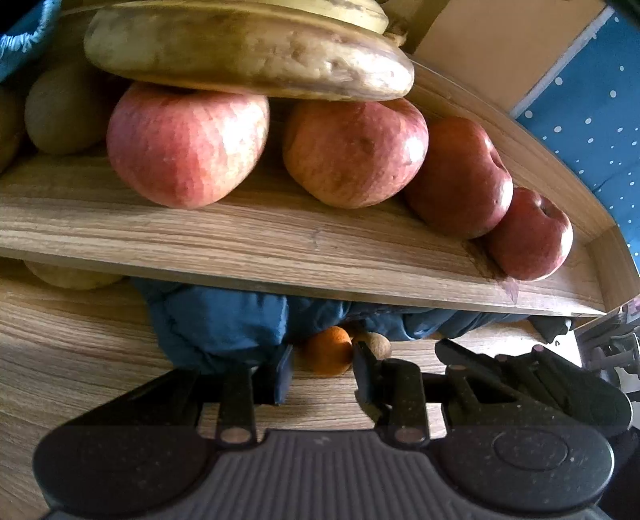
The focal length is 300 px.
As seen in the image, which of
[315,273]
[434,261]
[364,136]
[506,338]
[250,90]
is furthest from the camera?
[506,338]

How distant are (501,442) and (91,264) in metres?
0.146

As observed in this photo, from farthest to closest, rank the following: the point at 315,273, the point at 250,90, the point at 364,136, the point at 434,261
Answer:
the point at 434,261
the point at 315,273
the point at 364,136
the point at 250,90

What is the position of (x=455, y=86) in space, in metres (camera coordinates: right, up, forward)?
(0.074, 0.106, 0.128)

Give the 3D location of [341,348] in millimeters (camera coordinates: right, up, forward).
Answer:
(10, -37, 151)

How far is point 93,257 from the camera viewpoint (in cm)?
9.1

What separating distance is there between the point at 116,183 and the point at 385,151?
113mm

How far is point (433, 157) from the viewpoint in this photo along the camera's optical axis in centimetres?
12.7

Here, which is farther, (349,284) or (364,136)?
(349,284)

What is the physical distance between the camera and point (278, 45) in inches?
2.06

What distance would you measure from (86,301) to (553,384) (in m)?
0.267

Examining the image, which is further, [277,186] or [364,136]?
[277,186]

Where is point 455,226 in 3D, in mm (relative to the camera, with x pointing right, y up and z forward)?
(71, 27, 146)

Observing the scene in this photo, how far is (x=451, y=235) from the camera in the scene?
0.499ft

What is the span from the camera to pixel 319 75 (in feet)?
0.205

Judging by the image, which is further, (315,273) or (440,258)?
(440,258)

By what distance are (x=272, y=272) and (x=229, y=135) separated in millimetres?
56

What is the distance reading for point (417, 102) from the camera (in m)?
0.128

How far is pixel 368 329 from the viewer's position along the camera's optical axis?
0.176 m

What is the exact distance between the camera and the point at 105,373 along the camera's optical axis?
0.416 feet

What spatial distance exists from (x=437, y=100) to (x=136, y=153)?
0.144 meters

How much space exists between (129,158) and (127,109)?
1.6 cm

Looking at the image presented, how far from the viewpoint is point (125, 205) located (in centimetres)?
10.1
